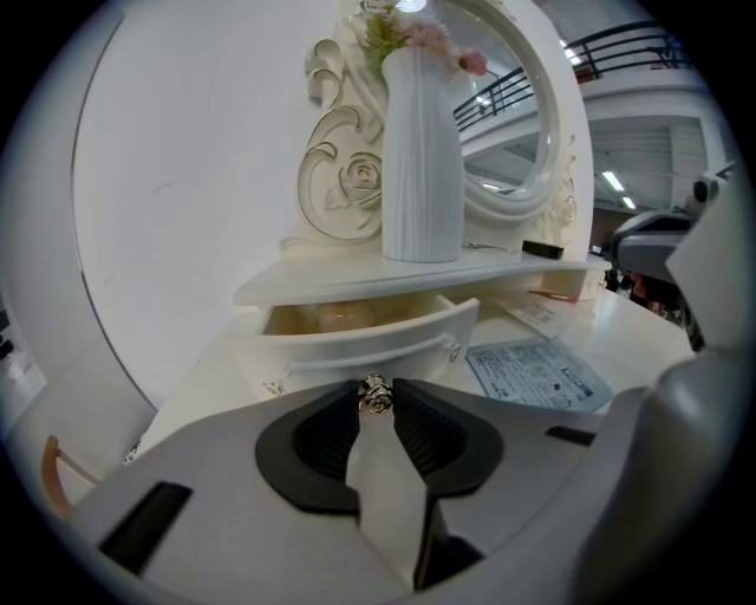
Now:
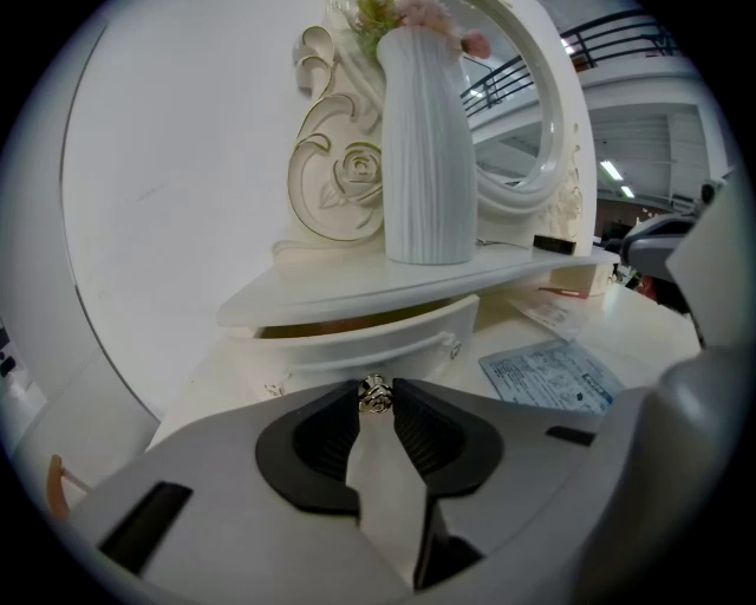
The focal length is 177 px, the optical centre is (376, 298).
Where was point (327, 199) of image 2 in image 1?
[332, 201]
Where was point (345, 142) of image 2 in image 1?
[350, 151]
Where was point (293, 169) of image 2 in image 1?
[303, 173]
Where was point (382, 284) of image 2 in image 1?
[376, 275]
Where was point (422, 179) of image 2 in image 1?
[414, 188]
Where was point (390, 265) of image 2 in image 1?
[385, 262]
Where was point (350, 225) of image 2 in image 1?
[351, 225]
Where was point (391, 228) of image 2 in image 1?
[387, 229]
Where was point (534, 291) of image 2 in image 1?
[523, 293]
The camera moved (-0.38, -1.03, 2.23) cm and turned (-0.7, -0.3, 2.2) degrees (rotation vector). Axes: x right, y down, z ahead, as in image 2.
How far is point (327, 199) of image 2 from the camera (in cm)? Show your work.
Match in image 1: (332, 201)
Lens distortion: too large to triangulate
Estimated depth ~ 18.4 cm
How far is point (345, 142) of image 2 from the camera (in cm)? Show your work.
Match in image 1: (350, 151)
Lens distortion: too large to triangulate
Estimated depth ~ 16.3 cm
